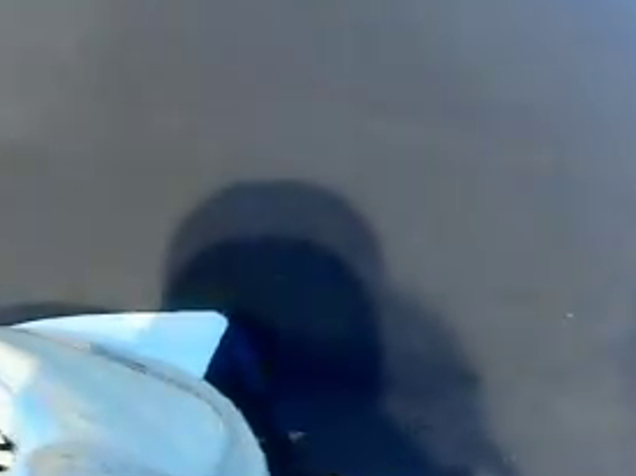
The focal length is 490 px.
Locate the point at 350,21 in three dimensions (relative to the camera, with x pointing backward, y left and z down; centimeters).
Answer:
(-17.3, -1.5, -8.2)

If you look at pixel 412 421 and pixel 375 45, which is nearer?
pixel 412 421

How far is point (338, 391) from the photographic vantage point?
5.69 inches

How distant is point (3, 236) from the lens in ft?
0.462

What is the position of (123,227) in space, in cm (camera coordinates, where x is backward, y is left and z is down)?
(-14.7, 6.1, -0.4)

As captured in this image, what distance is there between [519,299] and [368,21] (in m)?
0.114

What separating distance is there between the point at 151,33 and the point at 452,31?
115 mm

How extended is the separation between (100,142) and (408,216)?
0.105 m

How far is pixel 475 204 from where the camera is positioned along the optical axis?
163mm

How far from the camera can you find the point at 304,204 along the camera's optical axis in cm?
15.5

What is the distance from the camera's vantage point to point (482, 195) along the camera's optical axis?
0.539 feet

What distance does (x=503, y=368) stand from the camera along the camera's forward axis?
0.153 meters

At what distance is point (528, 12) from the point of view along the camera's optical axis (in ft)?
0.614

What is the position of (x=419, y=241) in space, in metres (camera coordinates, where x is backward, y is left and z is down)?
(-0.158, -0.033, 0.001)

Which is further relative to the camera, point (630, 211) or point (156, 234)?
point (630, 211)

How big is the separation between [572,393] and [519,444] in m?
0.028

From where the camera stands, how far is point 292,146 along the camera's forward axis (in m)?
0.159

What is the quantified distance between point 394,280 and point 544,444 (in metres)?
0.081

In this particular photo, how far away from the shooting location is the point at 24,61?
156 mm

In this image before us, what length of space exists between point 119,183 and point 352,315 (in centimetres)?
8.6
